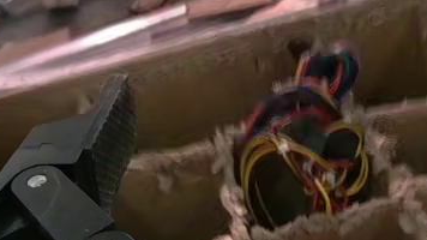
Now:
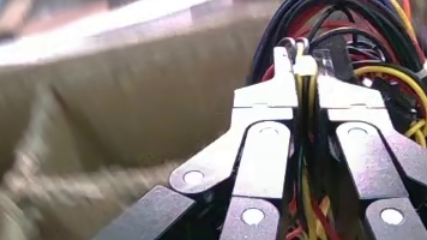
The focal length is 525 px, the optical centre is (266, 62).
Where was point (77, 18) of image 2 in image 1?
[39, 47]
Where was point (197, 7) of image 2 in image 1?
[155, 30]
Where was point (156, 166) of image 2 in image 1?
[161, 153]
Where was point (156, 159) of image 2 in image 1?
[161, 147]
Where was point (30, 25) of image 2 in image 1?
out of view
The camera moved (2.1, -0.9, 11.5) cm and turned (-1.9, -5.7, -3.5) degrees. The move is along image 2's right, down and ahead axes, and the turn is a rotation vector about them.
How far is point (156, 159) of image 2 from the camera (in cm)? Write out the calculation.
Match in image 1: (161, 147)
Lens distortion: small
With the camera's turn undone = (161, 147) rotated by (1.9, 5.7, 3.5) degrees = (210, 123)
Parallax in x = 210 − 156 = 54 px
Pixels from centre = 210 − 266 = -56 px
Depth = (focal length × move right − pixels from centre × move ahead) ÷ parallax = (525 × 2.1 − (-56) × 11.5) ÷ 54 = (1102.5 − (-644)) ÷ 54 = 1746.5 ÷ 54 = 32.3 cm
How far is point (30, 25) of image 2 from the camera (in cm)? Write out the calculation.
Match in image 1: out of view, so can't triangulate
Depth by eye ≈ 139.5 cm
